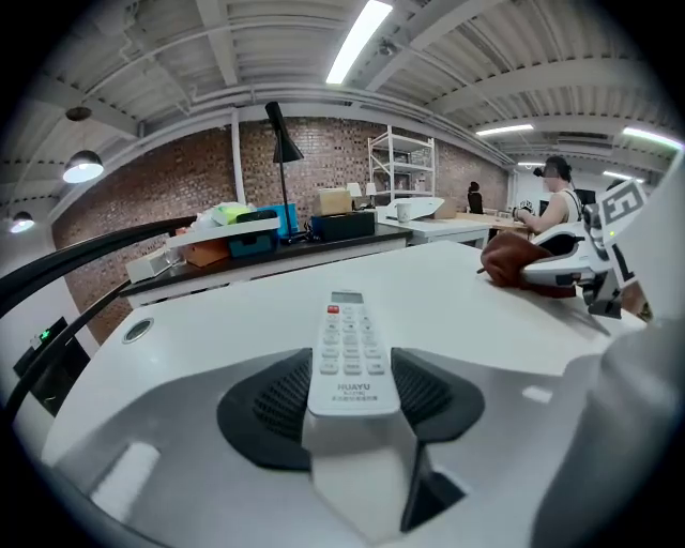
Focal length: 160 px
Prompt: What's the length of the vector from the point at <255, 180> to the point at <378, 248>? In meters, please. Just the number.
Response: 2.46

Prompt: is the point at <270, 195> closer than 3 meters to the camera
Write 1 for yes and 0 for no.
Response: 1

Prompt: What's the z-distance of the point at <309, 157> from the camera? In meters, please. Just the number.
Response: 2.22

